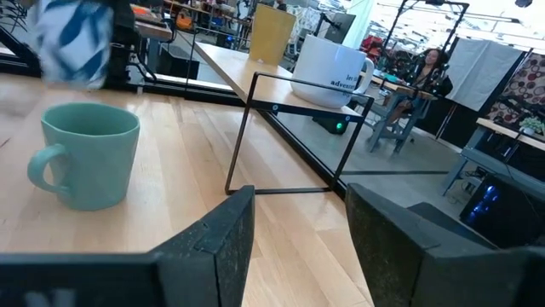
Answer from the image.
What's the distance to the green mug from the camera position?
A: 0.489 m
B: 0.244 m
=> B
The green mug — real length?
A: 0.114 m
B: 0.181 m
C: 0.288 m
=> A
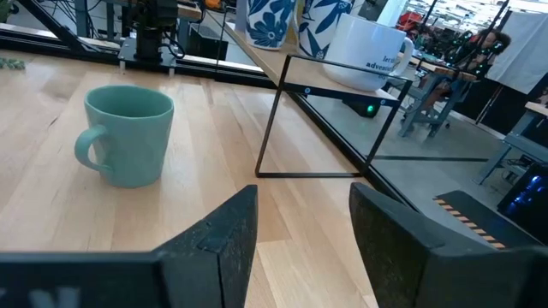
What's the distance to the green mug seen at column 128, row 109 from the camera position?
A: 0.324 m
B: 0.158 m
C: 0.077 m
D: 0.038 m
=> A
